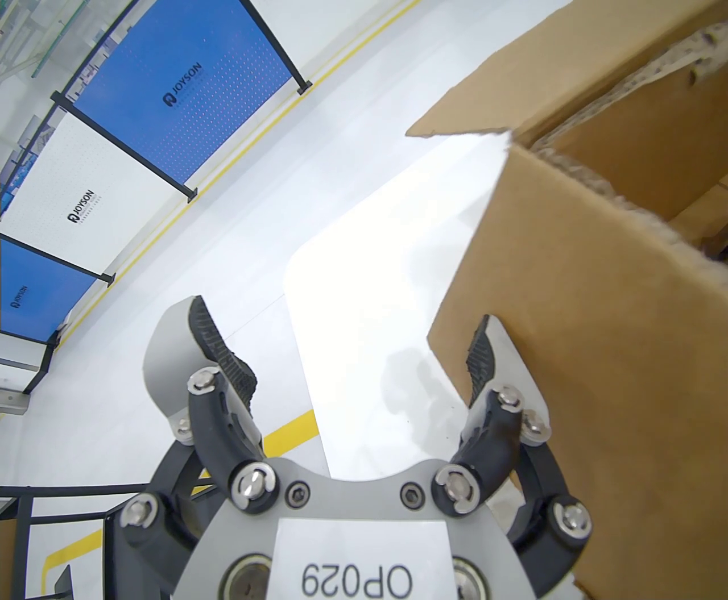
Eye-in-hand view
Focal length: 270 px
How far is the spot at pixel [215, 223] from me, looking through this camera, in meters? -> Roughly 2.087 meters.
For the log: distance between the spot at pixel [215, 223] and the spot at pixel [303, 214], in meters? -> Best guess: 0.925 meters.
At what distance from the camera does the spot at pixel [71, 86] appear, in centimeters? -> Estimated at 170.9 centimeters.
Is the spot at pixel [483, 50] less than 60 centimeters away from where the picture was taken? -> No.
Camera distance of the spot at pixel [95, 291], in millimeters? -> Approximately 2908 millimeters.
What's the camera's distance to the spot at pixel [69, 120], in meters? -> Depth: 1.837 meters.
